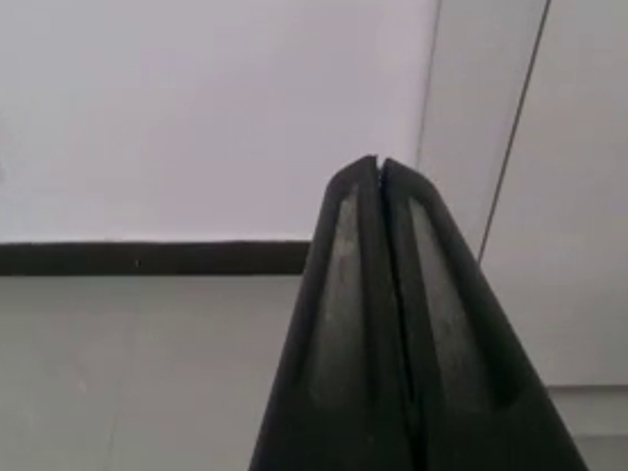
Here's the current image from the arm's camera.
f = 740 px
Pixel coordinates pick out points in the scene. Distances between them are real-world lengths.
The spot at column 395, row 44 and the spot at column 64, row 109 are 34.9 cm apart.
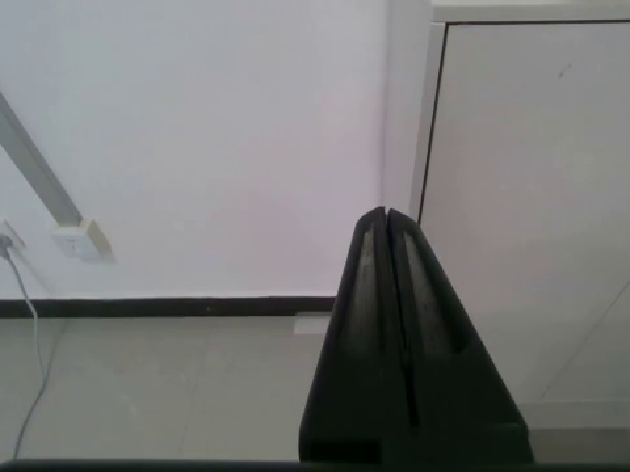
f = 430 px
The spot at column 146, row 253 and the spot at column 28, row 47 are 35.2 cm apart.
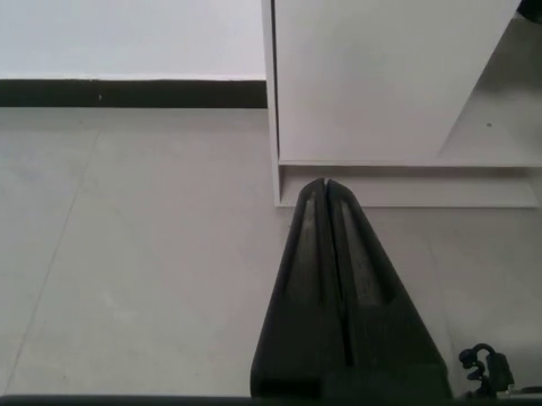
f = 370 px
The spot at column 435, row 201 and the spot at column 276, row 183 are 27.4 cm apart.
